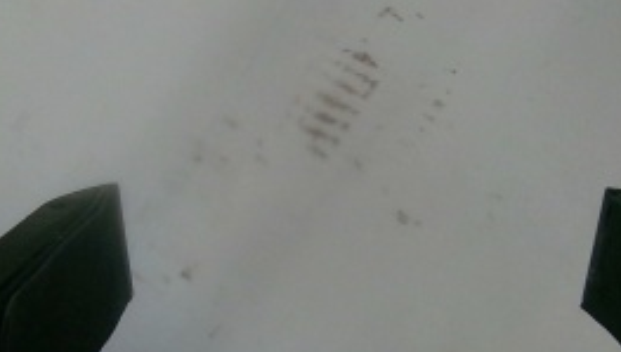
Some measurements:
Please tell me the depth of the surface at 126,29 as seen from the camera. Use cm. Somewhere near 34.2 centimeters.
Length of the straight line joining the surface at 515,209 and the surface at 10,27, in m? roughly 0.356 meters
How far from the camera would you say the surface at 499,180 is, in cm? Its depth is about 32.0 centimeters.
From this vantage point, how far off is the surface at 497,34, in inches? Roughly 12.7 inches from the viewpoint.
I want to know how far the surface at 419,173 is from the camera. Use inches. Estimated at 12.7 inches.
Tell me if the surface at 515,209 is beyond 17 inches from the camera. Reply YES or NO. NO
